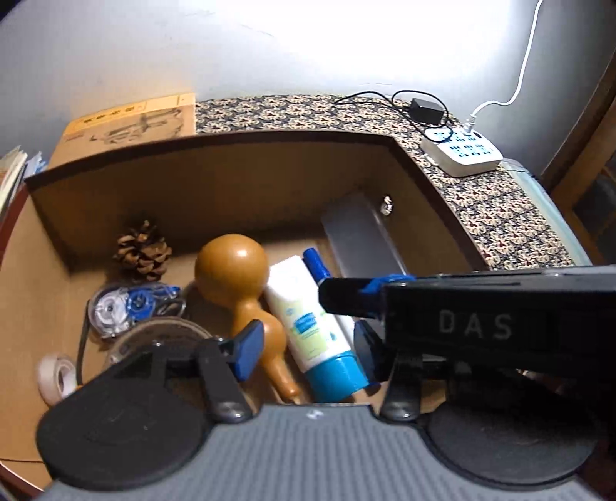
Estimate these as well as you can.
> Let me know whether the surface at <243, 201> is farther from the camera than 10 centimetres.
yes
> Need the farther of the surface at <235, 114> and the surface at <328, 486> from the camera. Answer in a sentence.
The surface at <235, 114> sits farther back.
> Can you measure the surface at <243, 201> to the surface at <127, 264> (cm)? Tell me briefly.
Roughly 11.2 centimetres in a straight line.
